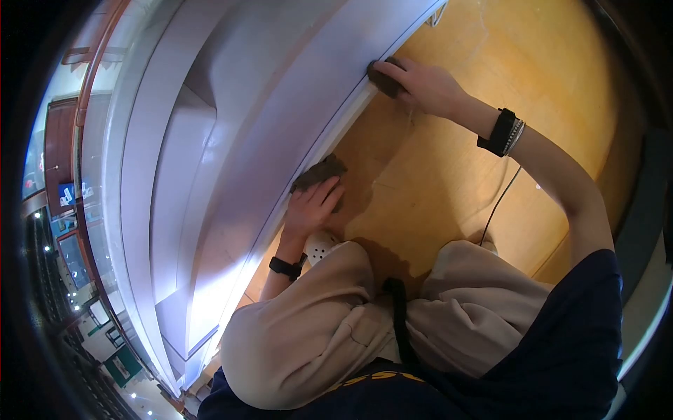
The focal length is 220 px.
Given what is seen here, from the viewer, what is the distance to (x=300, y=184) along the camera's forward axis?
0.350 meters

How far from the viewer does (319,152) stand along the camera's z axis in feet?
1.127

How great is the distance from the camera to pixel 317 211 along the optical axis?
35.2cm

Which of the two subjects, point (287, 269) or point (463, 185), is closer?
point (287, 269)

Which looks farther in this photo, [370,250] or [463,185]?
[370,250]

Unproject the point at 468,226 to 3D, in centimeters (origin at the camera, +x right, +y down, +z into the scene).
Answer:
(29.3, 2.5, 48.5)

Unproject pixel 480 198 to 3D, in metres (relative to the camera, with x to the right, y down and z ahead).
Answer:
(0.317, -0.044, 0.460)

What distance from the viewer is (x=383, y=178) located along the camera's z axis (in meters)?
0.506

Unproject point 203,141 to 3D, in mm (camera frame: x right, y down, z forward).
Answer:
(-137, -70, 158)

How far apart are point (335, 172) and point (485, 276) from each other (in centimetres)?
30.2

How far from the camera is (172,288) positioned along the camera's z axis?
0.806 ft

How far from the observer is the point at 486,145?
256mm

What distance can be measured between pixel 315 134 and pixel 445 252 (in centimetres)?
37.4

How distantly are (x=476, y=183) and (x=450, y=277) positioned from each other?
23.8 centimetres

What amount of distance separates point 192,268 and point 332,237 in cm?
36.1

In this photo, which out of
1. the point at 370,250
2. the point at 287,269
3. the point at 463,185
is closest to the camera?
the point at 287,269

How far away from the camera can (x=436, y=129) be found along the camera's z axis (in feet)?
1.459

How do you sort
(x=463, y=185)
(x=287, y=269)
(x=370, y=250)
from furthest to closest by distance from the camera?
1. (x=370, y=250)
2. (x=463, y=185)
3. (x=287, y=269)

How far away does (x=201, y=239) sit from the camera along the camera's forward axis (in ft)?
0.652

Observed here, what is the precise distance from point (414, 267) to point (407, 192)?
19.8 cm

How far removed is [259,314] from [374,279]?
1.366ft

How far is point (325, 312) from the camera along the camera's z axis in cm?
25.2
